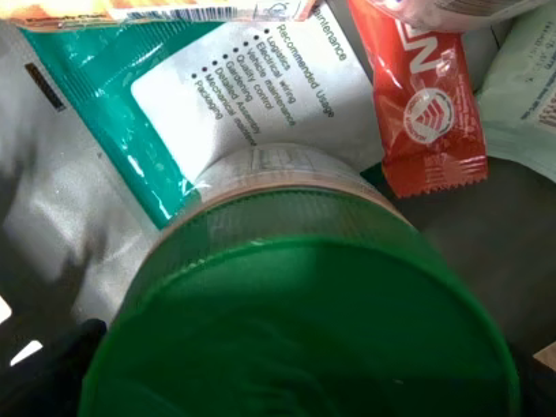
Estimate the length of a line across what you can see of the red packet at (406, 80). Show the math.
Real span ≈ 2.5 cm
Endpoints: (373, 88), (465, 68)
Span in the image = √((465 - 373)² + (88 - 68)²) = 94 px
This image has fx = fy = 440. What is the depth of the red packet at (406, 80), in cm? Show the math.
Distance = focal length · real span / span in the image = 440 · 2.5 / 94 = 11.7 cm
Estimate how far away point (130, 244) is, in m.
0.148
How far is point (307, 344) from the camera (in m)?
0.064
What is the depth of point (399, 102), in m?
0.120
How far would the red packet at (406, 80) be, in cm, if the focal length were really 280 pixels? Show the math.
Distance = focal length · real span / span in the image = 280 · 2.5 / 94 = 7.4 cm
